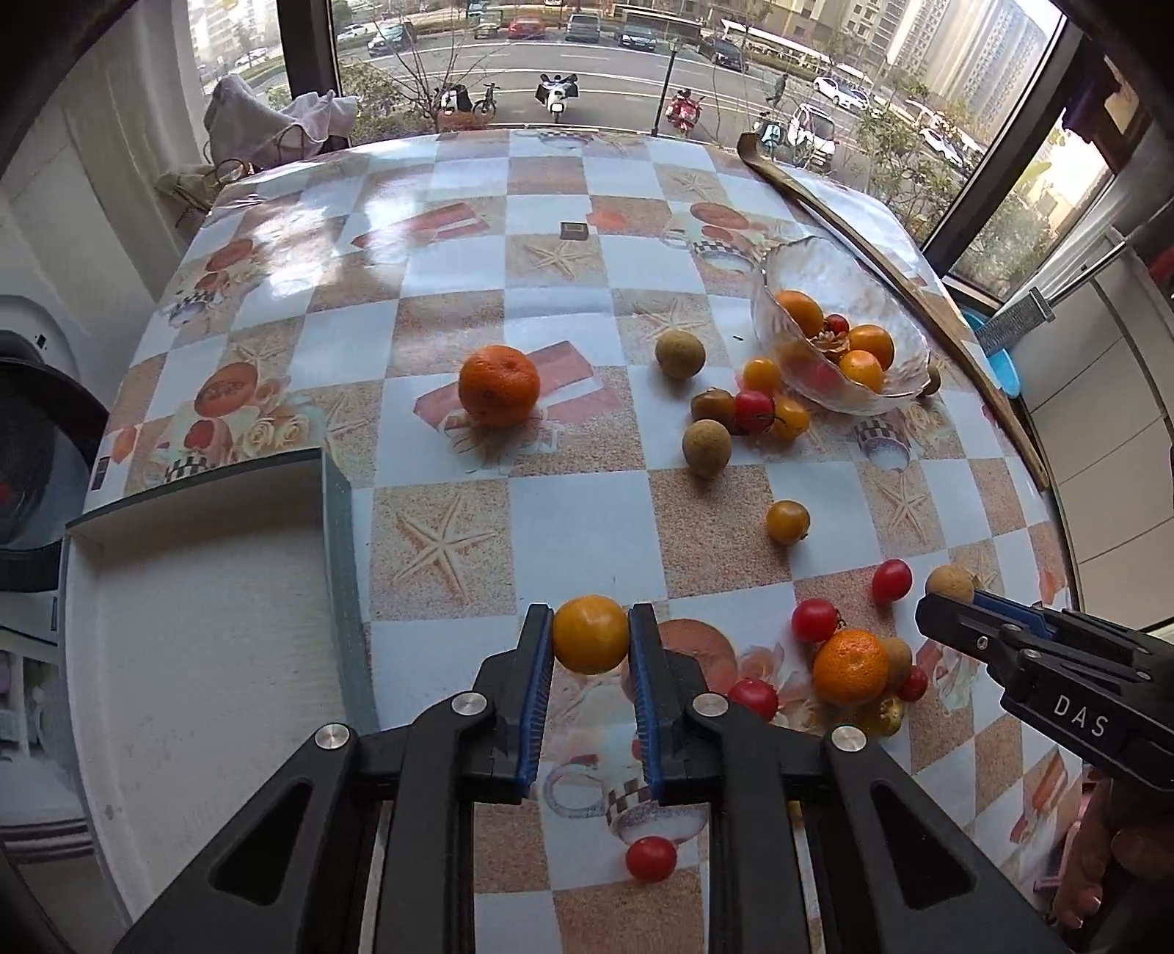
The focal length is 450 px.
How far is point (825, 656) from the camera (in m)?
0.175
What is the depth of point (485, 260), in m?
0.263
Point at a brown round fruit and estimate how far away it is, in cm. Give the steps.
Location: (706, 445)
Edges: (706, 420), (706, 478)
Apparent span = 478 − 420 = 58 px
True span ≈ 2.8 cm
Depth = focal length × true span / apparent span = 450 × 2.8 / 58 = 21.7 cm
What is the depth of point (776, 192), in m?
0.350
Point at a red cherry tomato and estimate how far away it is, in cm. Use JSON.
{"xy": [650, 859], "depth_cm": 13.8}
